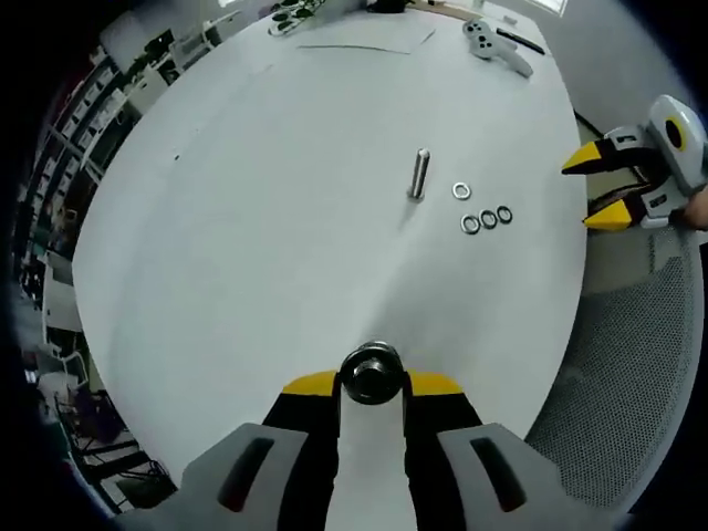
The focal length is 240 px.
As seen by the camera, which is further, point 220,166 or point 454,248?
point 220,166

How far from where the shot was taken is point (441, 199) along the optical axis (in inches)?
7.92

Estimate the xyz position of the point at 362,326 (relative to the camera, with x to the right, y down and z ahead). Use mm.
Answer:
(-4, 46, 182)

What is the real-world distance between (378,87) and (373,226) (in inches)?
8.39

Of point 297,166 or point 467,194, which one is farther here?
point 297,166

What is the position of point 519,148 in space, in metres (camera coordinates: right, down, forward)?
(0.183, -0.144, 0.211)

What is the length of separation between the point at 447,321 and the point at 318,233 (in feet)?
0.436

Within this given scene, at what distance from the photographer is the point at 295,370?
17.7 centimetres

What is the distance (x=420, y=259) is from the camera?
0.625 feet

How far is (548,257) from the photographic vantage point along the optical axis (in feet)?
0.594

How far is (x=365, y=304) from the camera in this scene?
0.186m

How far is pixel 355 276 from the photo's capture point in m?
0.191

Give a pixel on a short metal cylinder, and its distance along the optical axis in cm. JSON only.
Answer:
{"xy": [371, 375], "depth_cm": 11.7}

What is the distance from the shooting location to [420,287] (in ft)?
0.608

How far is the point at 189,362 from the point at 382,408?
0.206m

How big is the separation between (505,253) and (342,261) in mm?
146

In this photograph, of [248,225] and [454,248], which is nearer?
[454,248]

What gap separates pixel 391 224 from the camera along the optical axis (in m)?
0.199
